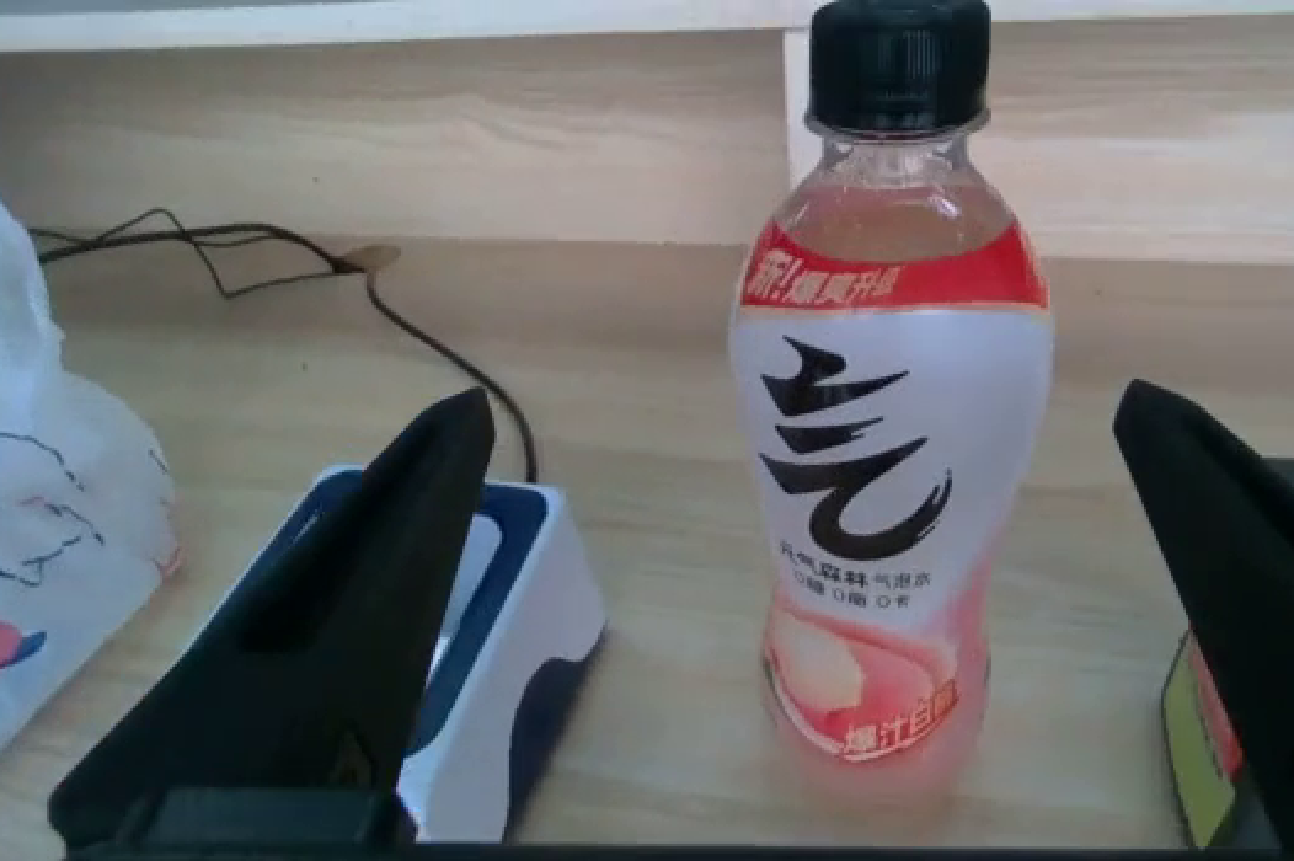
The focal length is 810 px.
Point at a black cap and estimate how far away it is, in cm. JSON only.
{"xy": [899, 50], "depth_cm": 12.3}
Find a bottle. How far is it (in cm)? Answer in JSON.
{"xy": [889, 330], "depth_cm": 13.3}
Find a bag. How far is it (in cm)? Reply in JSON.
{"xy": [75, 552], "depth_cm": 28.6}
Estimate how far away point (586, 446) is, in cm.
38.0
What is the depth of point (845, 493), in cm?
15.2
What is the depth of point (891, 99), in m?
0.13
